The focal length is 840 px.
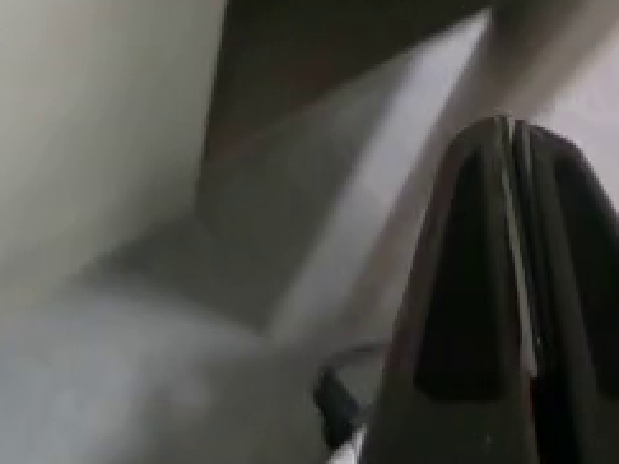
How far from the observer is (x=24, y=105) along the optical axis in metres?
0.468

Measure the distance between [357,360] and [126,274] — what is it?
233mm

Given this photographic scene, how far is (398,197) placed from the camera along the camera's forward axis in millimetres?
889

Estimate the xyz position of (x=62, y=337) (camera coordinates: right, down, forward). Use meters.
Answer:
(-0.208, 0.090, 0.770)

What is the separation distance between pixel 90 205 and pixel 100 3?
250 millimetres

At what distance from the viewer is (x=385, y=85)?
913 mm

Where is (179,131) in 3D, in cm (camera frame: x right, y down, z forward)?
(-9.3, -7.7, 64.1)

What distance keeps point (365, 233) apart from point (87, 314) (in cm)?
27.7

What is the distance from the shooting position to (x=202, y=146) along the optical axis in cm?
70.8

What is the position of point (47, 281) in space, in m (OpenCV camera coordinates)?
(-0.215, 0.040, 0.747)

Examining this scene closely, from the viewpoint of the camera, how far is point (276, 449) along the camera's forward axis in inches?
30.74

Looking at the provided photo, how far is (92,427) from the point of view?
2.486ft

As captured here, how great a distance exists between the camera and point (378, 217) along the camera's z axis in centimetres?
87.7

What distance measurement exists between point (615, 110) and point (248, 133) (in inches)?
20.54

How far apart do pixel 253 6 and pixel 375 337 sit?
34.8cm

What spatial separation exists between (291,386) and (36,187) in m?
0.336

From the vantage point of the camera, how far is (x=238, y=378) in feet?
2.615

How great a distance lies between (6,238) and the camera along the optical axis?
0.612m
